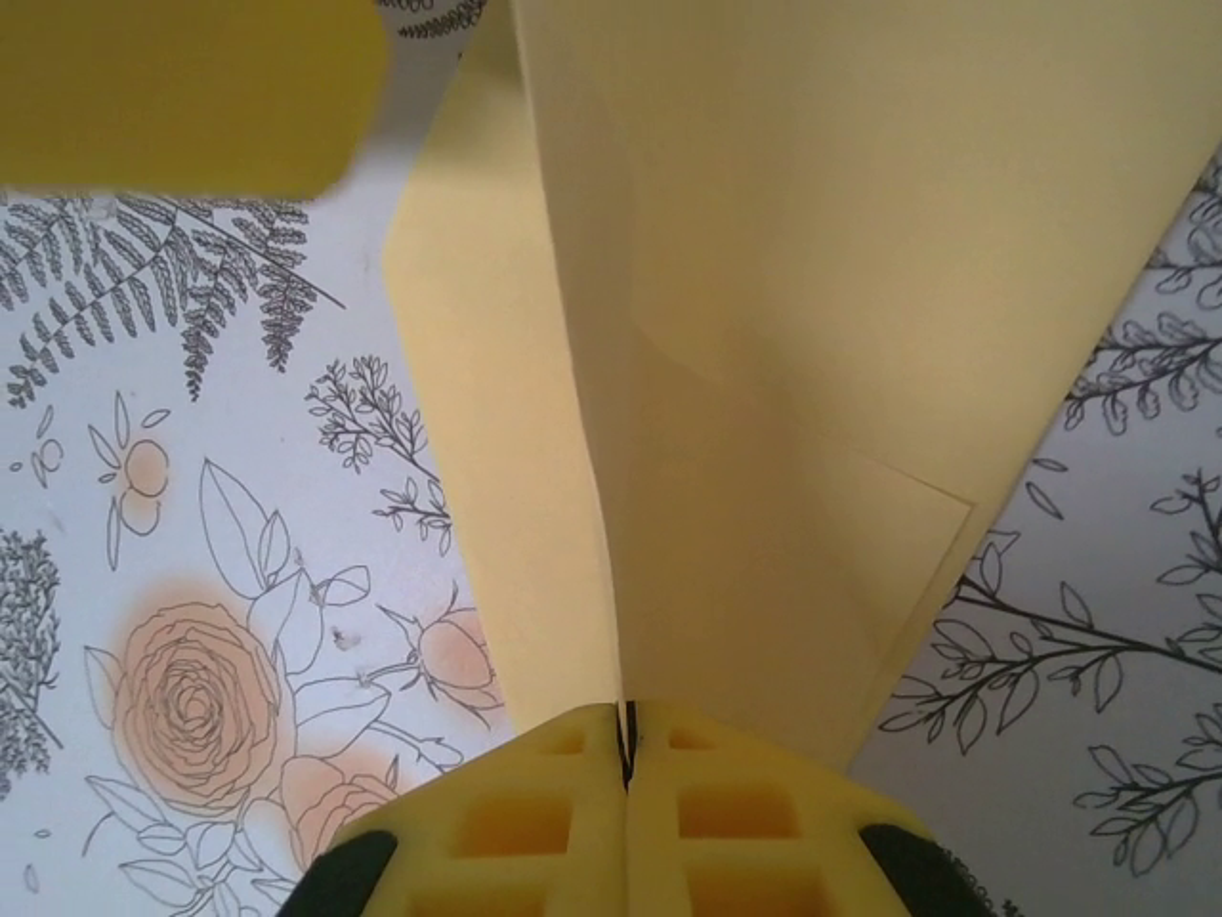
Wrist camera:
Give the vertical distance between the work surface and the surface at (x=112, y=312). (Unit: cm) Its height is 0.0 centimeters.
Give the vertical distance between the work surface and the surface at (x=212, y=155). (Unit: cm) It's 6.3 centimeters up.
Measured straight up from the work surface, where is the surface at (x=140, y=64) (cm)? It's 6.9 centimeters up.
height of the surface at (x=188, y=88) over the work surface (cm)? Its height is 6.6 centimeters.
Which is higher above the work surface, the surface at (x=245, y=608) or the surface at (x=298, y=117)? The surface at (x=298, y=117) is higher.
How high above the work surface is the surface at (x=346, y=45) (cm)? It's 5.5 centimeters up.
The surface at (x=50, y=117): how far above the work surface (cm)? It's 7.3 centimeters up.
